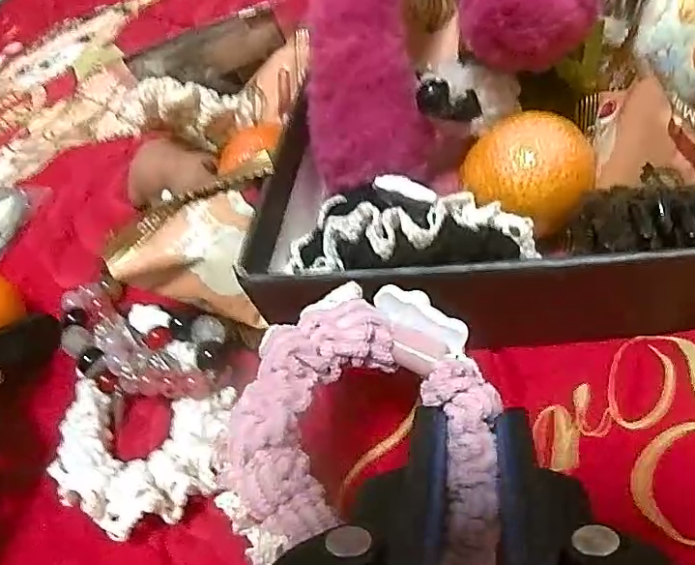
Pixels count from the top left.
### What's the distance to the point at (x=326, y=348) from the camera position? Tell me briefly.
That's 12.3 cm.

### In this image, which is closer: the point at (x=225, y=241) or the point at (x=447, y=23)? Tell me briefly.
Going with the point at (x=225, y=241).

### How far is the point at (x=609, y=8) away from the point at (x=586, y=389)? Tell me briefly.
About 13.1 cm, straight-line.

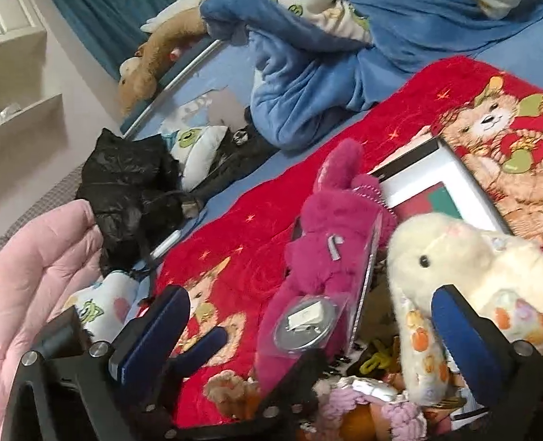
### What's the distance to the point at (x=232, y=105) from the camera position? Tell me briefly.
That's 120.0 cm.

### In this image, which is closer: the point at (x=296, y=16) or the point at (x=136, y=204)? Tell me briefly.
Going with the point at (x=296, y=16).

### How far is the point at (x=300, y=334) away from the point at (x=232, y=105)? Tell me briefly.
About 117.8 cm, straight-line.

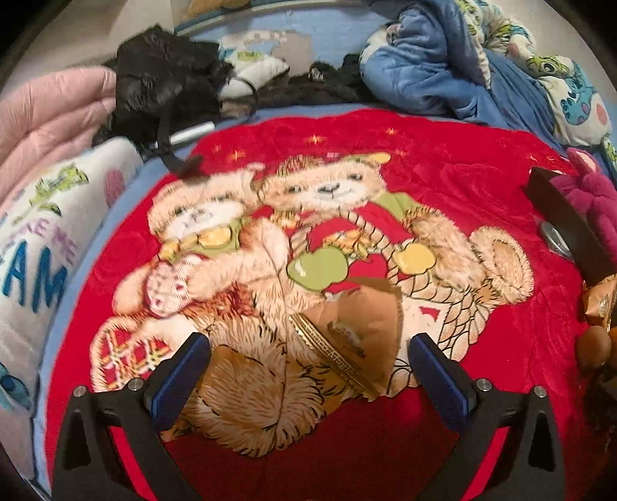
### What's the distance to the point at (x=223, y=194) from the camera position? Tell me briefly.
That's 22.7 cm.

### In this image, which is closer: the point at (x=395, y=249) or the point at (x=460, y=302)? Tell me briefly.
Going with the point at (x=460, y=302).

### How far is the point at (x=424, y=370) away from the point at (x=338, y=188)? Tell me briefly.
About 17.7 cm, straight-line.

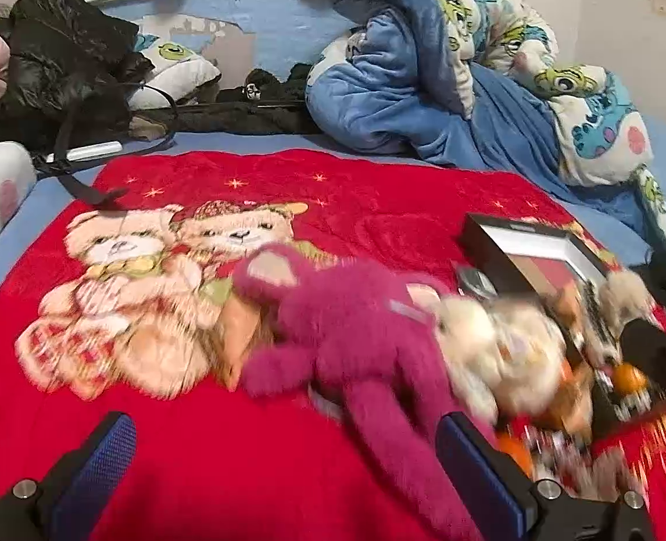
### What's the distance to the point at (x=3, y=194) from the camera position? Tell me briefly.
That's 32.5 cm.

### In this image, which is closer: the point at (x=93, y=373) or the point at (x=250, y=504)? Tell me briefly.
Going with the point at (x=250, y=504).

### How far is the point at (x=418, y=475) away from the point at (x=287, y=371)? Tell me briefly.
About 9.6 cm, straight-line.

